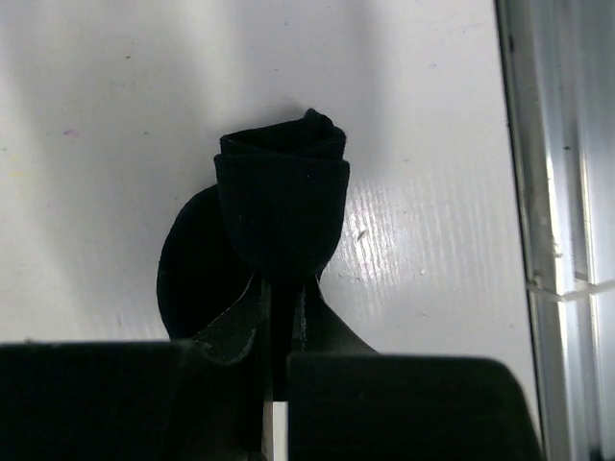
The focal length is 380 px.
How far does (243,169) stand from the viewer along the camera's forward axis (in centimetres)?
12.3

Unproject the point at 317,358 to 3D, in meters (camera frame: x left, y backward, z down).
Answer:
(-0.001, -0.033, 0.011)

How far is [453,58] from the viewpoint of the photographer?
0.530ft

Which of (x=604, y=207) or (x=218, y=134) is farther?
(x=604, y=207)

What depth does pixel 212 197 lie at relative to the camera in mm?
143

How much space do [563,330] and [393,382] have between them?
0.667 feet

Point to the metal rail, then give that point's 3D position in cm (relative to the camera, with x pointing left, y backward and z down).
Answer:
[550,230], at (-11.8, -18.0, -0.1)

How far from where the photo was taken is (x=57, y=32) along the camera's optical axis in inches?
5.55

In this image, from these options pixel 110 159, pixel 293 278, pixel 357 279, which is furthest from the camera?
pixel 357 279

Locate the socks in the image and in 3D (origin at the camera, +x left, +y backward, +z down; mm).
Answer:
(281, 197), at (8, -123, -12)

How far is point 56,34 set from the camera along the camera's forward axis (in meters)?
0.141

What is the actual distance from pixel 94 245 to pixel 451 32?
6.92 inches

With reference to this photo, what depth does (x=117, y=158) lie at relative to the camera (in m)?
0.151

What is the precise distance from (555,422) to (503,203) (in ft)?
0.412

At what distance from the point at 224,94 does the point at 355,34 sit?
0.196ft

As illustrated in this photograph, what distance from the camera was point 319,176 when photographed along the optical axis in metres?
0.126

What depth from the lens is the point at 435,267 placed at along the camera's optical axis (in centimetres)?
17.6

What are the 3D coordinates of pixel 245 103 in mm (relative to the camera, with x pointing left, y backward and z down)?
(25, -154, -53)

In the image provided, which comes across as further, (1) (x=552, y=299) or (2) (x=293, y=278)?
(1) (x=552, y=299)
